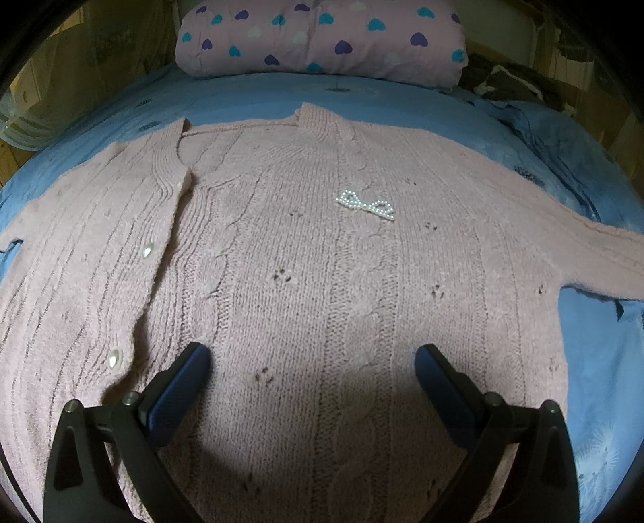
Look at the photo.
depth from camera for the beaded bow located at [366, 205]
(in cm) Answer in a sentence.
Relative to the camera, the beaded bow located at [366, 205] sits at a depth of 14.5 cm.
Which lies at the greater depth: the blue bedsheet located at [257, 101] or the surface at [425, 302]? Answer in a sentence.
Comparing how far the blue bedsheet located at [257, 101] and the surface at [425, 302] are from the camera, the farther is the blue bedsheet located at [257, 101].
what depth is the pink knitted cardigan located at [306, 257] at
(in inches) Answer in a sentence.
From the lens, the pink knitted cardigan located at [306, 257] is about 4.9 in away.
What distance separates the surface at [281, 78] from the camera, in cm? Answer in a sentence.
The estimated depth of the surface at [281, 78] from the camera is 44.3 cm.
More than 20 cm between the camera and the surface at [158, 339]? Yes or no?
no
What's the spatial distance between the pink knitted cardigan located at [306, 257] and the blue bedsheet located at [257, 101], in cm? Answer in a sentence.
The 3D distance between the pink knitted cardigan located at [306, 257] and the blue bedsheet located at [257, 101] comes to 33.4 cm.
